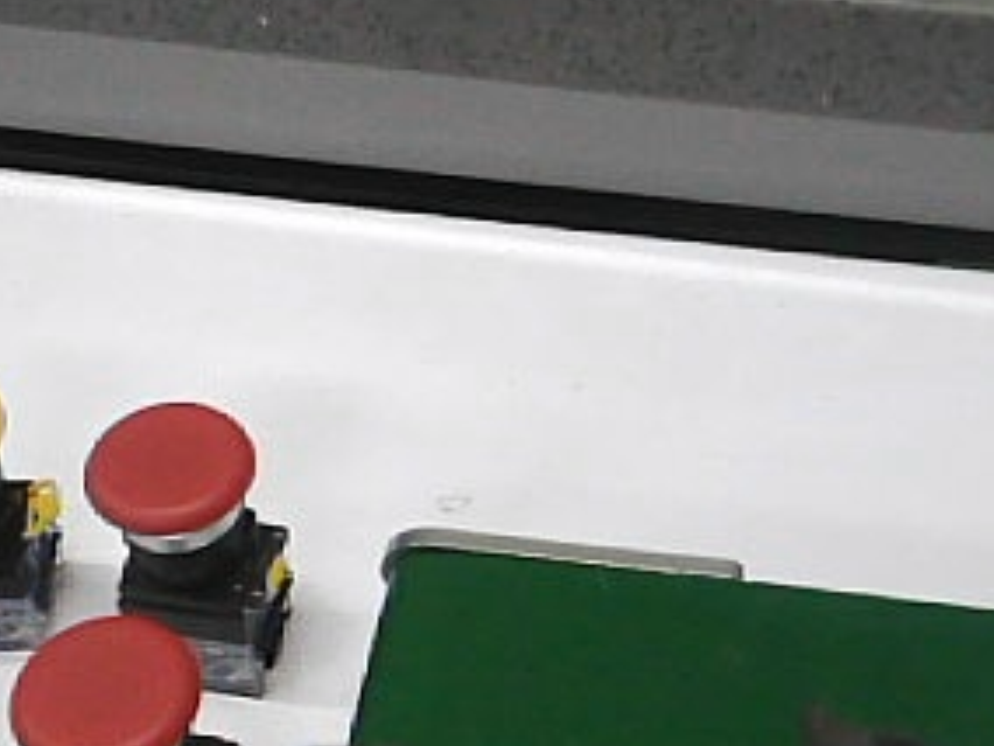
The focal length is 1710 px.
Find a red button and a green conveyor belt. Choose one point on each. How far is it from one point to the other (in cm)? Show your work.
Red button: at (110, 691), depth ≈ 34.8 cm
Green conveyor belt: at (593, 723), depth ≈ 35.2 cm
Gap in the image plane ≈ 9.8 cm
Depth gap = 35.2 − 34.8 = 0.4 cm
Total distance = √(gap in the image plane² + depth gap²) = √(9.8² + 0.4²) = 9.8 cm
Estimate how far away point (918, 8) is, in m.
0.469
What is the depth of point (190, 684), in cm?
35.1
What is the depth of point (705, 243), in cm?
55.6
